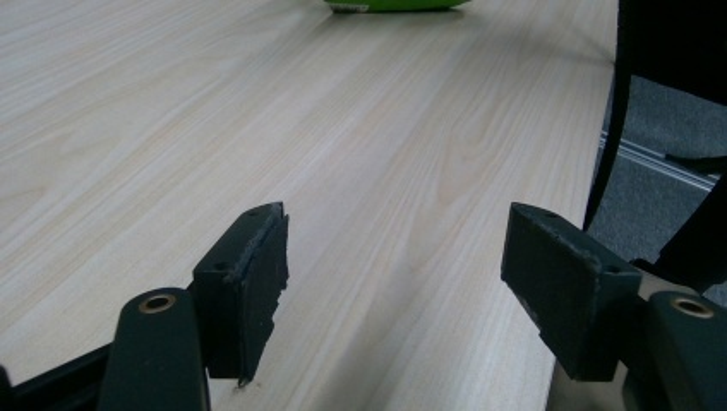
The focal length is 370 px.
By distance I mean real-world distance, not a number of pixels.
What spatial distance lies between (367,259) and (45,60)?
238 mm

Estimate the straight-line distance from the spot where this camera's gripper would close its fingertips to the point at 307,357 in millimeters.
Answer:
67

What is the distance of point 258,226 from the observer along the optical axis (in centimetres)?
8.4

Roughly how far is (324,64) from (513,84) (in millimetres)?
133

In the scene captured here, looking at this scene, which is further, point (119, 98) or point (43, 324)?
point (119, 98)

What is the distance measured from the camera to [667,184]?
1.11 m

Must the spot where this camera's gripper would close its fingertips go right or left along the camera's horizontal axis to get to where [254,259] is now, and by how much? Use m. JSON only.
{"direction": "left", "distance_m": 0.031}

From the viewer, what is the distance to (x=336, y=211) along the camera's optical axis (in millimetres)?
184

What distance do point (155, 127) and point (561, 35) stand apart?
319 mm

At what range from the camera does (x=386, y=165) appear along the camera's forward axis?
206 mm

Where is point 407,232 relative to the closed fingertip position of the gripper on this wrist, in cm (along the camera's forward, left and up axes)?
(6.8, -1.1, -0.5)

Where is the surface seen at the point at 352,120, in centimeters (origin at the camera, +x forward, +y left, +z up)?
(22.4, 0.7, 5.1)

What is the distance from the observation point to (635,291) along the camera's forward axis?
0.223ft

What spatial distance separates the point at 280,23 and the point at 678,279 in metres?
0.46

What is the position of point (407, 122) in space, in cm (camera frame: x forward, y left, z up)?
(22.8, -2.7, 5.1)

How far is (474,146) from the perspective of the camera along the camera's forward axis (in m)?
0.22

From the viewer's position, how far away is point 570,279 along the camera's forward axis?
7.5 cm

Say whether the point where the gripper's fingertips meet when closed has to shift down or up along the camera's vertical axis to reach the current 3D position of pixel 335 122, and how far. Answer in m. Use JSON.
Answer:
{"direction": "up", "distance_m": 0.057}

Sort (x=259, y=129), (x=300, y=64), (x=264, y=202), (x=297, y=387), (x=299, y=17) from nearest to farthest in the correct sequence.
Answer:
(x=297, y=387) → (x=264, y=202) → (x=259, y=129) → (x=300, y=64) → (x=299, y=17)

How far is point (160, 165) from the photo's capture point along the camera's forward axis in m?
0.19

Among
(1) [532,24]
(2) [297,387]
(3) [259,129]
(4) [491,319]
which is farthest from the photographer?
(1) [532,24]

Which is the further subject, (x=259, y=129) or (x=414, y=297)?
(x=259, y=129)

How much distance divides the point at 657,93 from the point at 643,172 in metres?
0.47

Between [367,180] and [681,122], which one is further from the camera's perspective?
[681,122]

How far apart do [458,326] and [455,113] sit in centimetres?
13.7

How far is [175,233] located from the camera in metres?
0.17

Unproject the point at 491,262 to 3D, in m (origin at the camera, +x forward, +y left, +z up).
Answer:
(0.176, -0.060, -0.027)
